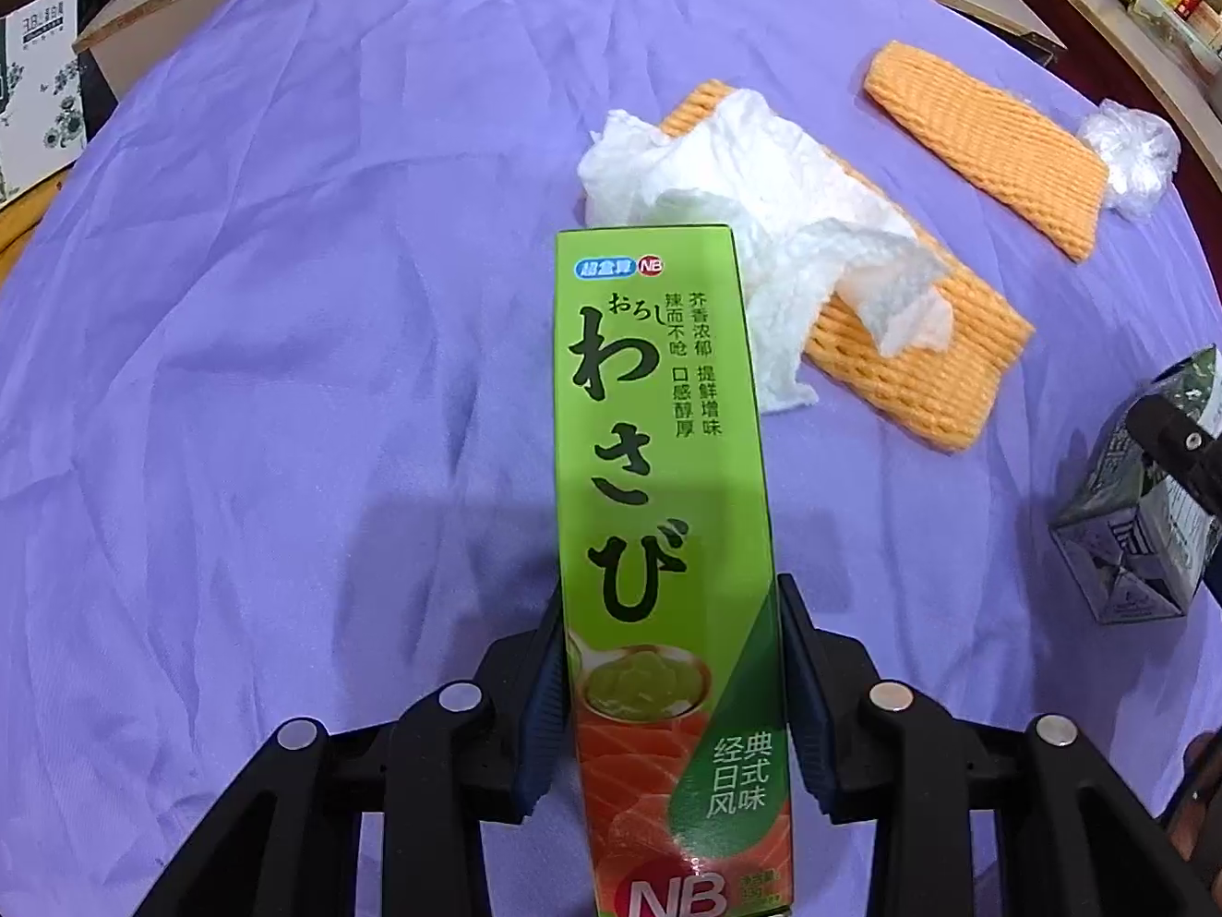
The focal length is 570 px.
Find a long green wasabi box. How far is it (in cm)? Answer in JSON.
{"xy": [654, 433], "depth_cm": 10.6}
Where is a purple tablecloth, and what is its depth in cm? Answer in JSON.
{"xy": [257, 396], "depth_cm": 11.9}
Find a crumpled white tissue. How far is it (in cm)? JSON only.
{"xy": [765, 211], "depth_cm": 12.8}
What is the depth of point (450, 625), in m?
0.115
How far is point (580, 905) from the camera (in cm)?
10.0
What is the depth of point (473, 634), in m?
0.116
